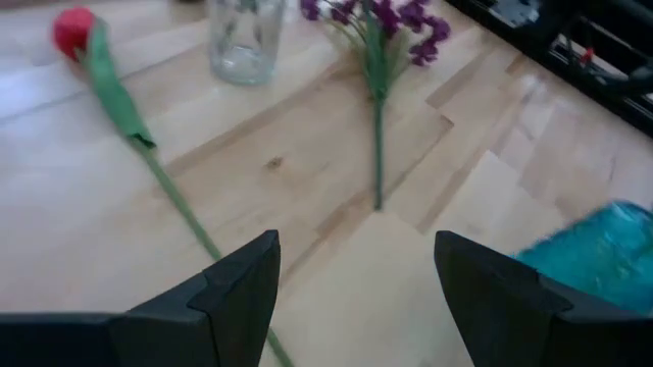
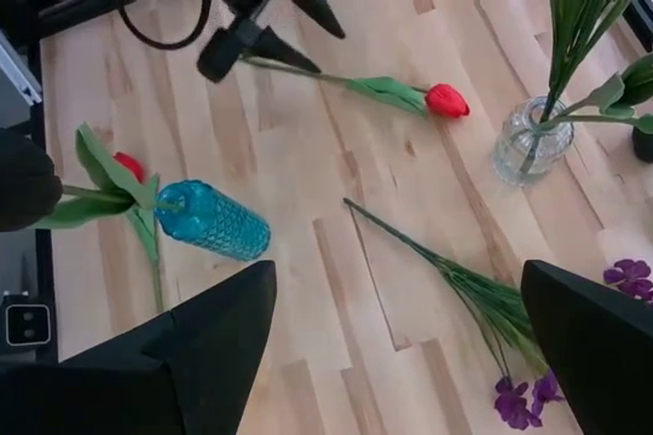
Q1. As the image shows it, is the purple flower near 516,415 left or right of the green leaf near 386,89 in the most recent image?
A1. right

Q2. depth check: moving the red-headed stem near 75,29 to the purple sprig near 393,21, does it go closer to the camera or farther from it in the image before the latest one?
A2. farther

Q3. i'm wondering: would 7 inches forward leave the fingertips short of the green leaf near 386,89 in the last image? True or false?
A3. true

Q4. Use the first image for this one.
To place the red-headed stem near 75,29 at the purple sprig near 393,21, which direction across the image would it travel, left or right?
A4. right

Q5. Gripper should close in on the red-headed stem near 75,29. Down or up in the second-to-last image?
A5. up

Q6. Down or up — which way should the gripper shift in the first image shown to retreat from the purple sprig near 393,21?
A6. down

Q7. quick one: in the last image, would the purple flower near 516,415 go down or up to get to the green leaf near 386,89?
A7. up

